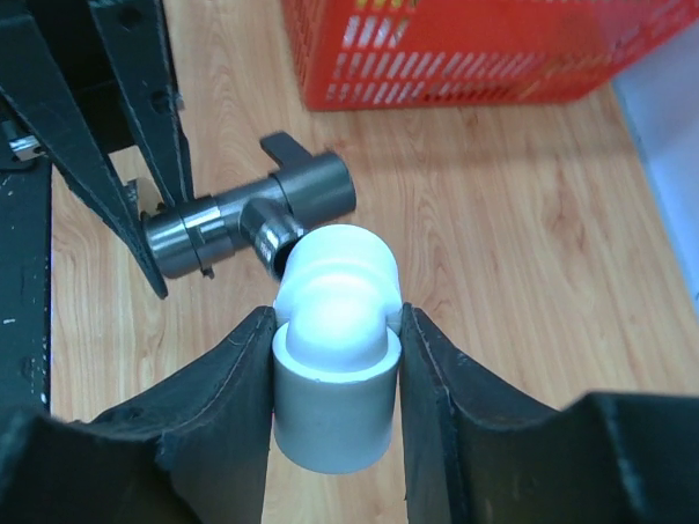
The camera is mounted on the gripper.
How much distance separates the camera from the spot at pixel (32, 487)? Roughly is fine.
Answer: ~4 centimeters.
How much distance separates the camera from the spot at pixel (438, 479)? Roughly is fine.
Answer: ~8 centimeters.
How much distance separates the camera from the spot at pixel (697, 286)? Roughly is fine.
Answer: ~63 centimeters.
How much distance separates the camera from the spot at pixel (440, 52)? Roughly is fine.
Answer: ~48 centimeters.
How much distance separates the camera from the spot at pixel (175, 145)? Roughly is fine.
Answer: ~20 centimeters.
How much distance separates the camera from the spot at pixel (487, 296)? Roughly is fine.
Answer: ~54 centimeters.
